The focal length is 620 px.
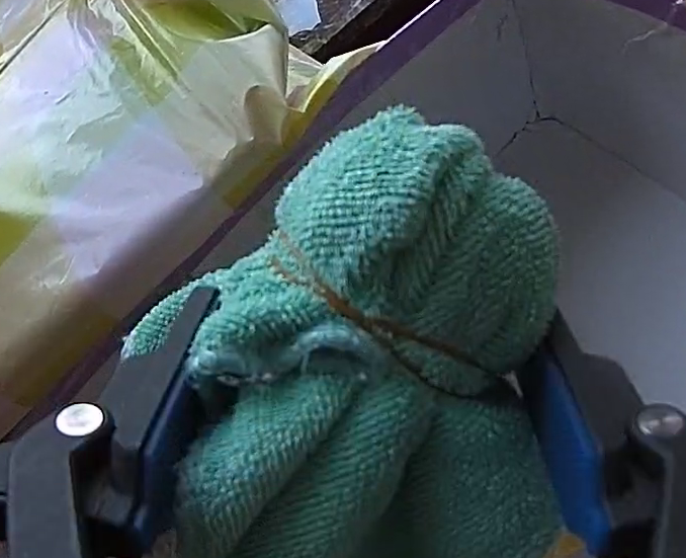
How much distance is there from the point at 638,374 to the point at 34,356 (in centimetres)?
24.2

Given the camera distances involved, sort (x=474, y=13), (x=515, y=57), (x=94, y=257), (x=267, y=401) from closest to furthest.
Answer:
(x=267, y=401)
(x=94, y=257)
(x=474, y=13)
(x=515, y=57)

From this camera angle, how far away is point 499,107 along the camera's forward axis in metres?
0.286

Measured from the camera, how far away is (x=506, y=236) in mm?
97

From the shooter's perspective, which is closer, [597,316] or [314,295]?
[314,295]

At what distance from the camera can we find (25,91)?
0.268 metres

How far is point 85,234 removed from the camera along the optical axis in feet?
0.685

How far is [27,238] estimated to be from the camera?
0.731ft

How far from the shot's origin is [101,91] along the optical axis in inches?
9.31

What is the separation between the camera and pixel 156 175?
0.205 metres

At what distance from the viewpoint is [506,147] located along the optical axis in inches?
12.27

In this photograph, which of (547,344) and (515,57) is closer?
(547,344)

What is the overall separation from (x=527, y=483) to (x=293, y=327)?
0.048m

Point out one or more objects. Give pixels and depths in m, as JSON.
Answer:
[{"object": "green towel", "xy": [382, 421], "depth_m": 0.093}]

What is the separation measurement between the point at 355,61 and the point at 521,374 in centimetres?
14.9

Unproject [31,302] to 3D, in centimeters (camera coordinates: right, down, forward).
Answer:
(-11.3, 1.3, 20.8)

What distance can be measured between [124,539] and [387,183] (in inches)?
2.52

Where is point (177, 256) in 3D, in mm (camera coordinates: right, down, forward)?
(-55, -6, 202)
